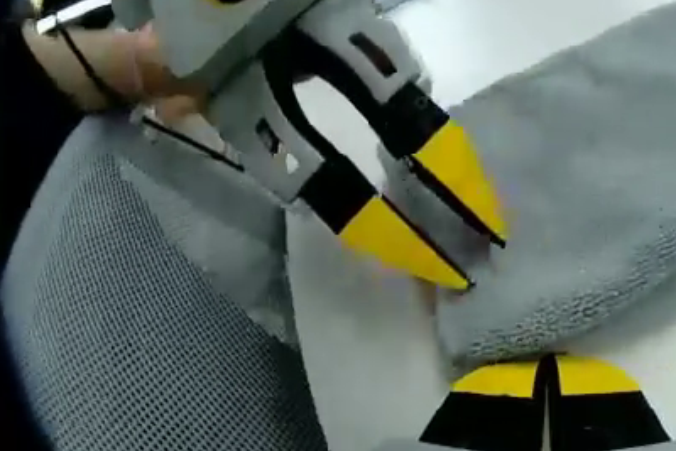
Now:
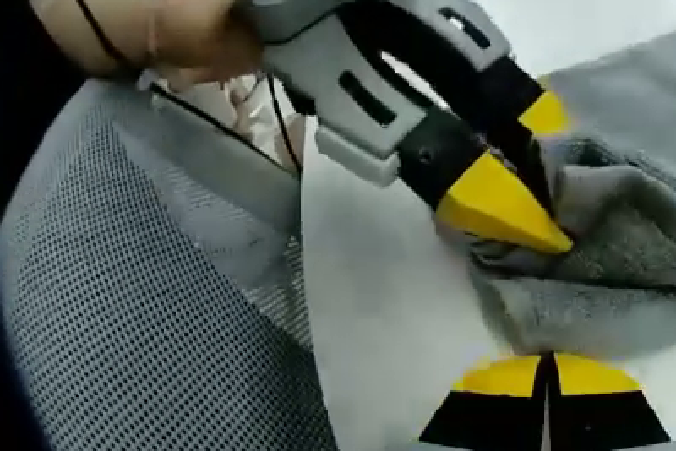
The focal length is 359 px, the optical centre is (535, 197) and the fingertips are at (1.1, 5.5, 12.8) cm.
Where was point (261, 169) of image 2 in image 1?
[253, 193]
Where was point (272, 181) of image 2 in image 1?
[266, 203]
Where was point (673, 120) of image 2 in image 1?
[610, 113]
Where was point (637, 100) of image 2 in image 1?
[576, 97]
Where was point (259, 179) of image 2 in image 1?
[252, 202]
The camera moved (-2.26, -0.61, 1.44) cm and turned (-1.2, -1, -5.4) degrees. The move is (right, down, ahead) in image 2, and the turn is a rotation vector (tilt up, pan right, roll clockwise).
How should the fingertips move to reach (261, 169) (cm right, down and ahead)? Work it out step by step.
Same point in image 1: (253, 193)
Lens distortion: too large to triangulate
Depth ≈ 20.8 cm
Right of the camera ≈ -20.4 cm
Down from the camera ≈ -2.1 cm
Offset = (right, down, depth) − fingertips = (-20.4, -2.1, 20.8) − (1.1, 5.5, 12.8) = (-21.5, -7.6, 8.0) cm
Between the fingers? no
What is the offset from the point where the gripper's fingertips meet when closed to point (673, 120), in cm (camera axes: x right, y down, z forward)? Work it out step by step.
Same point in image 1: (610, 113)
Lens distortion: too large to triangulate
Depth ≈ 17.9 cm
Right of the camera ≈ 7.4 cm
Down from the camera ≈ -4.1 cm
Offset = (right, down, depth) − fingertips = (7.4, -4.1, 17.9) − (1.1, 5.5, 12.8) = (6.3, -9.6, 5.1) cm
Between the fingers? no
